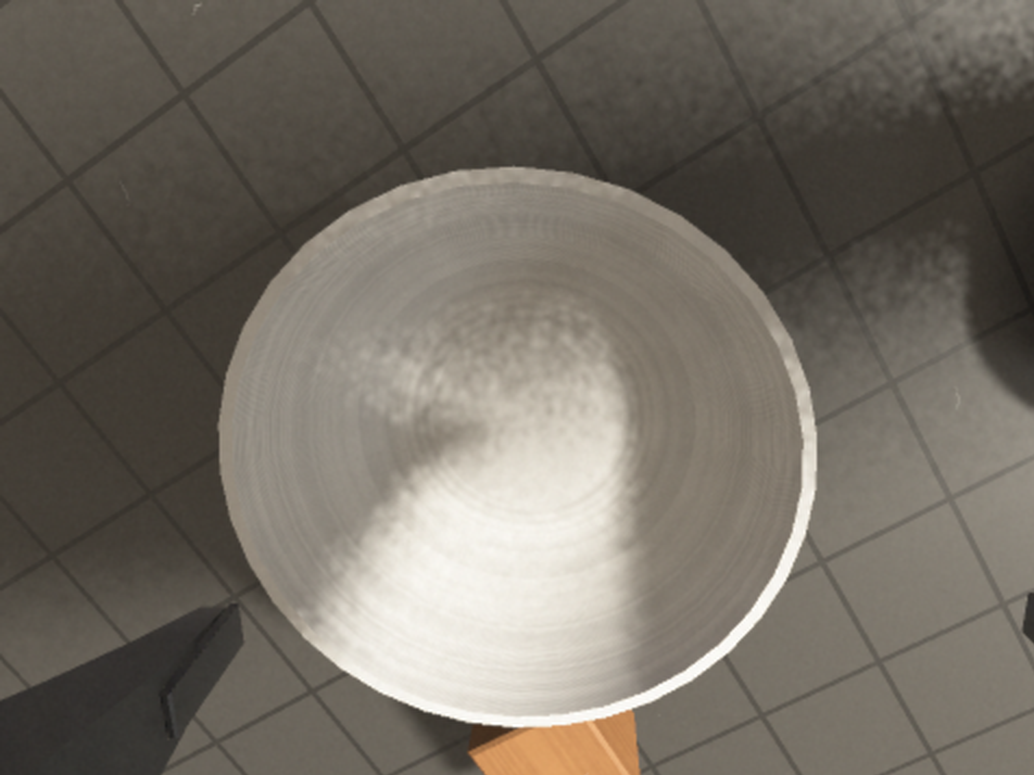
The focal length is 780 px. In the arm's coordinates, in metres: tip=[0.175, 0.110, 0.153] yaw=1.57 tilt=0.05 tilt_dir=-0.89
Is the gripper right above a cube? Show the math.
Cube: pixel (559, 767)
Going straight down, the gripper lands at: (608, 395)
Gap right in the image ≈ -0.014 m
Gap up in the image ≈ -0.098 m
Image right, in the arm's axes = (cos(yaw), sin(yaw)) = (cos(1.57), sin(1.57)) = (0.001, 1.000)
Image up, in the arm's axes = (-sin(yaw), cos(yaw)) = (-1.000, 0.001)
Move = gap right · image right + gap up · image up = -0.014 · (0.001, 1.000) + (-0.098) · (-1.000, 0.001) = (0.098, -0.014) m
Target = tip + move = (0.175, 0.110) + (0.098, -0.014) = (0.273, 0.096) m
Length of the move = √(0.098² + (-0.014)²) = 0.099 m
Lined up (within 0.02 m)? 0.099 ≥ 0.02, so no
